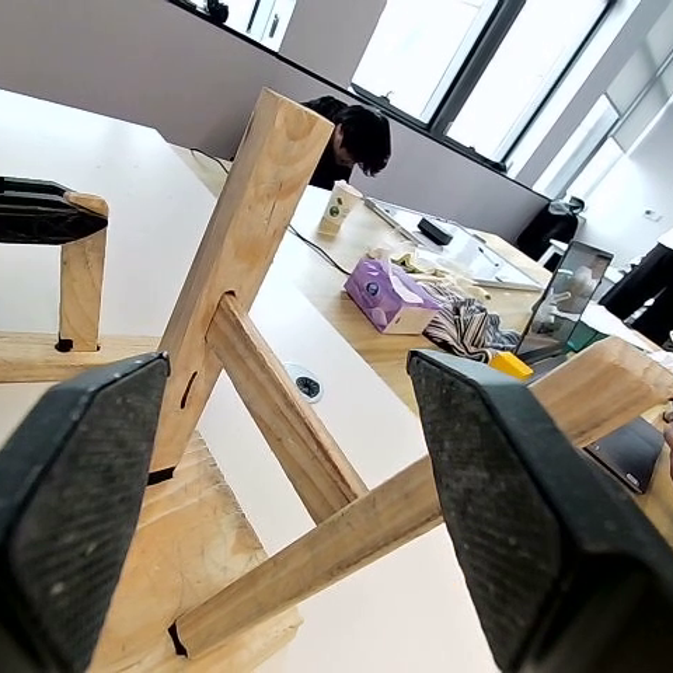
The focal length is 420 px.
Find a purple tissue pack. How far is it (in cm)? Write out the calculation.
Position in the image: (393, 302)
Endpoints: (354, 268), (423, 328)
Size in pixels = √((423 − 354)² + (328 − 268)²) = 91 px
True size ≈ 14.4 cm
Depth = focal length × true size / size in pixels = 420 × 14.4 / 91 = 66.5 cm
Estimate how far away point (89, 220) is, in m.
0.259
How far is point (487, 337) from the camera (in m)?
0.747
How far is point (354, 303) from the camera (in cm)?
68.2
